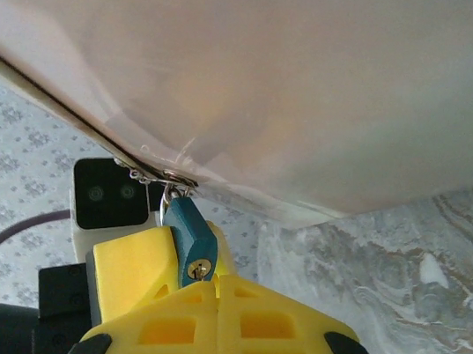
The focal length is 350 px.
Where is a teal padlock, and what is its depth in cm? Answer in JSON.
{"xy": [191, 239], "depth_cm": 10.6}
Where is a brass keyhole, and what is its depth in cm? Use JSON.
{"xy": [204, 266], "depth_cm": 11.1}
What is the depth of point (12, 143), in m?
0.77
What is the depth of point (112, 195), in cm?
19.1
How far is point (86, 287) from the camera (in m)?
0.16
